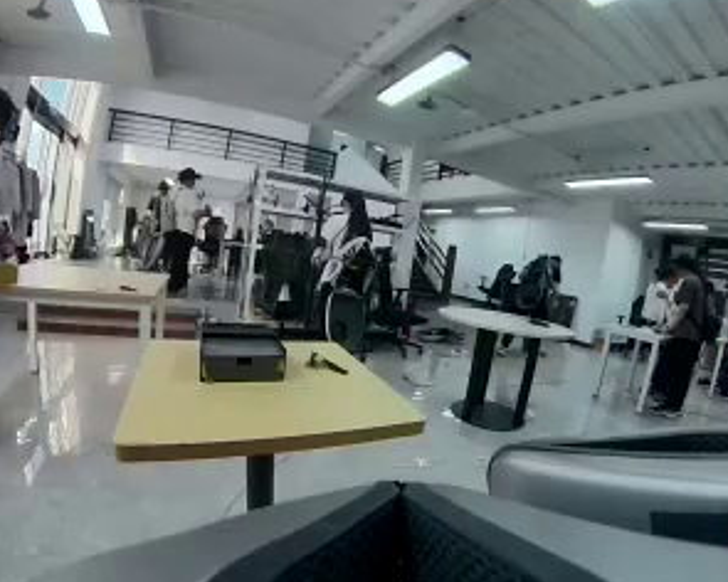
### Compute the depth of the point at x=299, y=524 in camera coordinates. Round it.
3in

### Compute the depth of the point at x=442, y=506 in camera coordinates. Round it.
4in

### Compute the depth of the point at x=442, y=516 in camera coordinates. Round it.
3in

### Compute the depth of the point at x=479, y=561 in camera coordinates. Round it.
3in

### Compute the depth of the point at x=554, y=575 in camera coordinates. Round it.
2in

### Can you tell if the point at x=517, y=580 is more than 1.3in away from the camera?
yes

